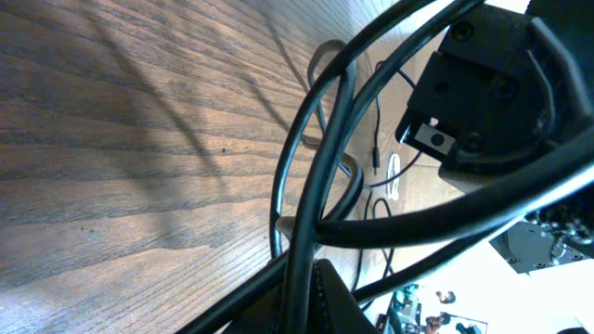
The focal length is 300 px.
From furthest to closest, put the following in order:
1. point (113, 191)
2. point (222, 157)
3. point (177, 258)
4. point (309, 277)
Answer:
point (222, 157) → point (177, 258) → point (113, 191) → point (309, 277)

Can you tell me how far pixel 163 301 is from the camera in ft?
0.42

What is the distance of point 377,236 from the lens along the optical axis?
2.70 inches

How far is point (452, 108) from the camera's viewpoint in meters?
0.13

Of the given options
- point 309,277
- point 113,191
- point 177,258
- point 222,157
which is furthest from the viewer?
point 222,157

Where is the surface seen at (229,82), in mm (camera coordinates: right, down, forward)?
(-36, -44, 156)

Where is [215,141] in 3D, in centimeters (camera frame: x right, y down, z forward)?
(-4.2, -1.3, 14.9)

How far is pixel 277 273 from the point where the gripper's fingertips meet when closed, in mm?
19

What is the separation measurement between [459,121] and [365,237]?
89 millimetres

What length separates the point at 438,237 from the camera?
0.204 ft

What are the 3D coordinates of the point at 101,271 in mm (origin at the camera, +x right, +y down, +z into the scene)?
(-68, 35, 102)

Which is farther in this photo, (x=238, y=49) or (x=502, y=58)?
(x=238, y=49)

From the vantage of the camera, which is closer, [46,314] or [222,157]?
[46,314]

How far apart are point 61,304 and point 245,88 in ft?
0.40

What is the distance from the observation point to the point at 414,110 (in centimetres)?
14.2

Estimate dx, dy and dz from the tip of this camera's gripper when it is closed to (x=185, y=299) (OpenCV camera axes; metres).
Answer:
(-0.052, 0.027, 0.043)

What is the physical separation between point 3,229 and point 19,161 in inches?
0.71

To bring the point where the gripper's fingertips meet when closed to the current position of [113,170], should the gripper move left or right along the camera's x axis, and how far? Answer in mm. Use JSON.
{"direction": "left", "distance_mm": 63}

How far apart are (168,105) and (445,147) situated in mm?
123

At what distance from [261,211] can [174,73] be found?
0.10m

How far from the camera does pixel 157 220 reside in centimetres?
12.1

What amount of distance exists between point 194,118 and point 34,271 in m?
0.08

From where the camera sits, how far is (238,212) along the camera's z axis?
0.17 meters

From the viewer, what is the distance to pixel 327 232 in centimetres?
7.6

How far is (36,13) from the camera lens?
81mm

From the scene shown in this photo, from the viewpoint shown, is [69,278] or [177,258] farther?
[177,258]

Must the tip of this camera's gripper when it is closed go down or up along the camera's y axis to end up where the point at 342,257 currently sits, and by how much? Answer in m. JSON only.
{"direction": "down", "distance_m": 0.079}
